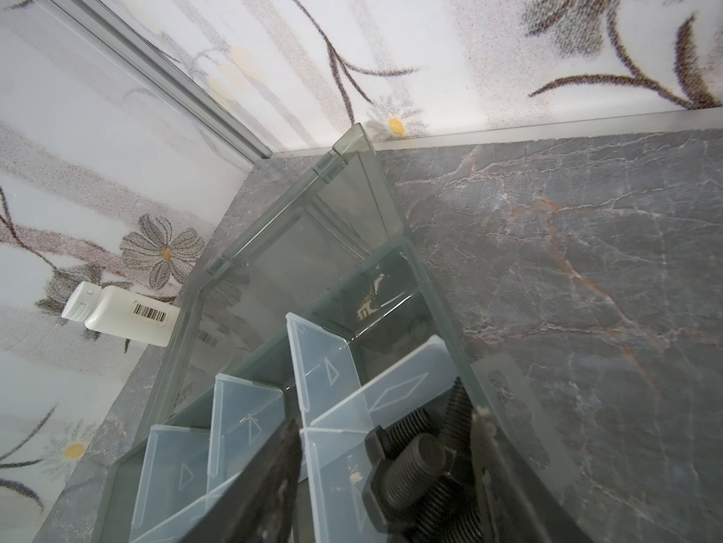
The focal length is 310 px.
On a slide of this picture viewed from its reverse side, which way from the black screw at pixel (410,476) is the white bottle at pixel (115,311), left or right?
right

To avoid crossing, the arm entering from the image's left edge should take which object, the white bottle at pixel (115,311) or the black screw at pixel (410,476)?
the white bottle

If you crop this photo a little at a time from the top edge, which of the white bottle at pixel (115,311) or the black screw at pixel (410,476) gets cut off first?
the white bottle

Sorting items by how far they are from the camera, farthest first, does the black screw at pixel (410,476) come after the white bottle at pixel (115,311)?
yes

